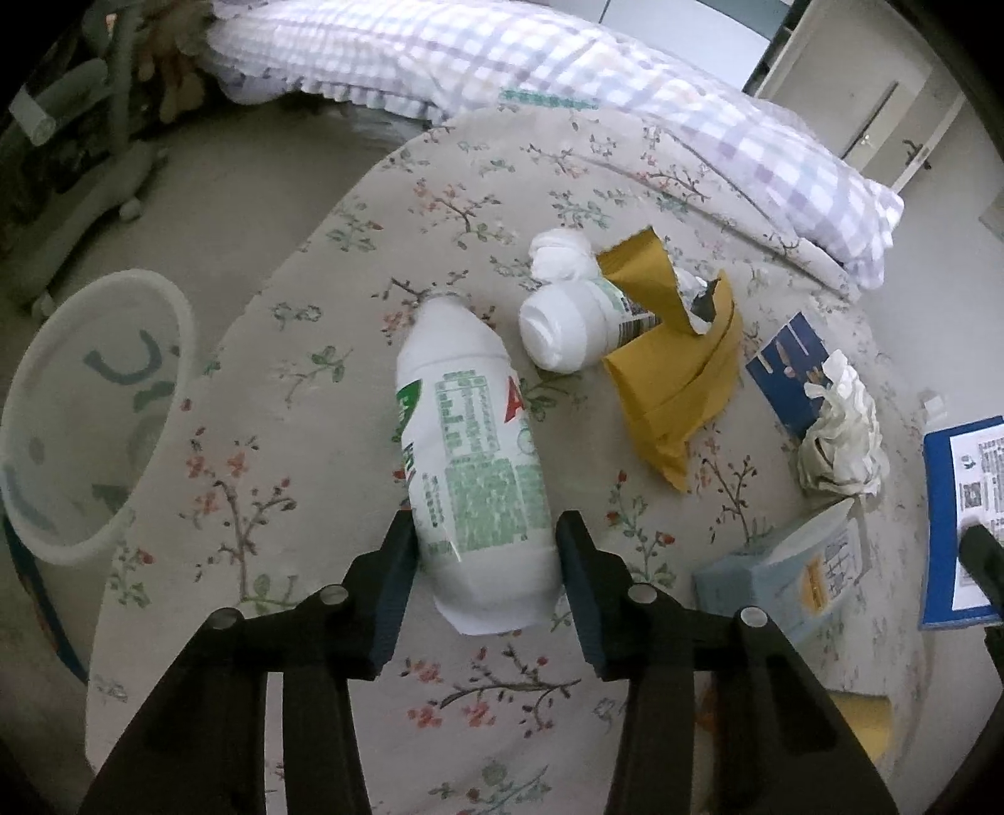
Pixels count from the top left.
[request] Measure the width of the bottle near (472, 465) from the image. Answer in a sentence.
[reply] Edge to edge, the bottle near (472, 465) spans 3.8 cm.
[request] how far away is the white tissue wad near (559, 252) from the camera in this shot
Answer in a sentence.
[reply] The white tissue wad near (559, 252) appears at a camera distance of 16.8 cm.
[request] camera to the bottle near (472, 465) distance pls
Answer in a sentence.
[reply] The camera sees the bottle near (472, 465) at a depth of 10.6 cm.
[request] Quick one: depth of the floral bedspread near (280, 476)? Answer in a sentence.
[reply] The distance between the lens and the floral bedspread is 12.2 cm.
